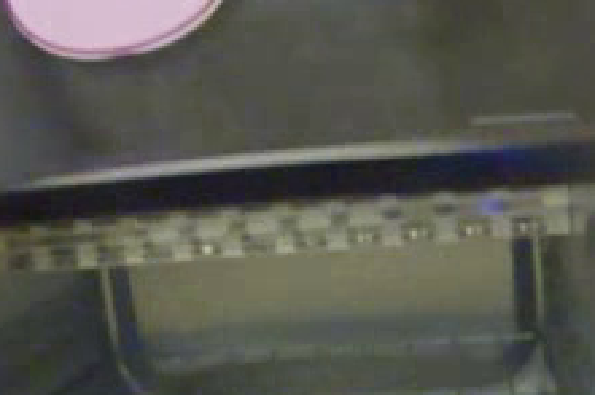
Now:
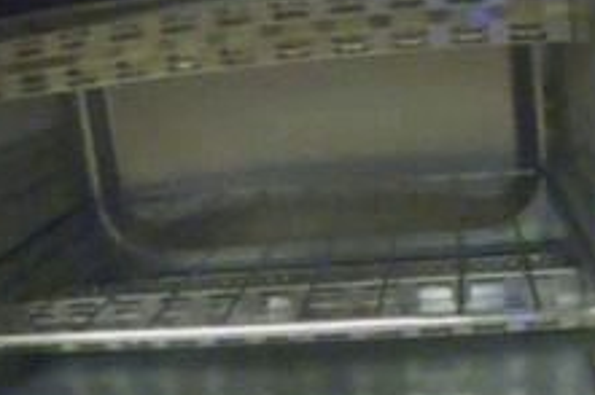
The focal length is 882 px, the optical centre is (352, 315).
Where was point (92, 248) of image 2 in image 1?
out of view
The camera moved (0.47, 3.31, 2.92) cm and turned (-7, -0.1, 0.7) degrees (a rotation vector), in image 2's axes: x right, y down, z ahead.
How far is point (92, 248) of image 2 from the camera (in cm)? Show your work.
In image 1: out of view, so can't triangulate
Estimated depth: about 41.8 cm
